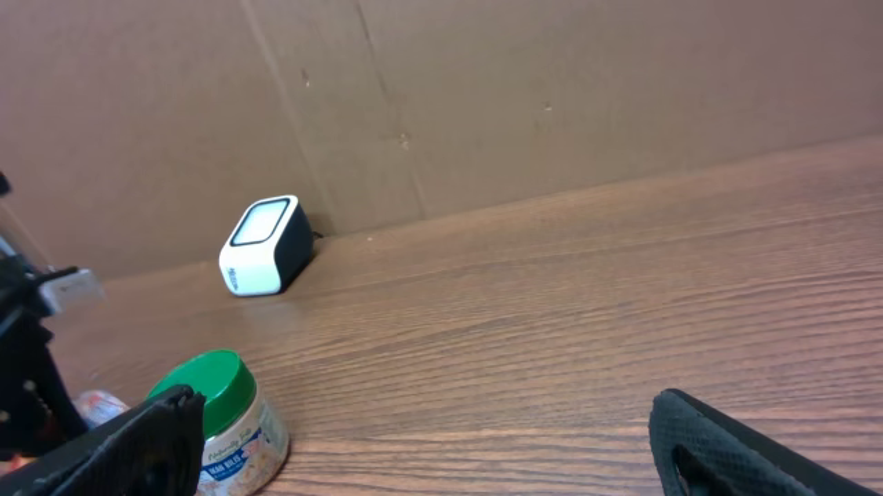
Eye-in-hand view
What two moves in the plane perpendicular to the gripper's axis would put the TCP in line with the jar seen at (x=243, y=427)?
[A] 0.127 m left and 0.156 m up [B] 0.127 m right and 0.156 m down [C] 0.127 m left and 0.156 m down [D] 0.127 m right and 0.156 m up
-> C
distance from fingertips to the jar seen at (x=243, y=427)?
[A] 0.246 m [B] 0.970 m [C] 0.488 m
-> A
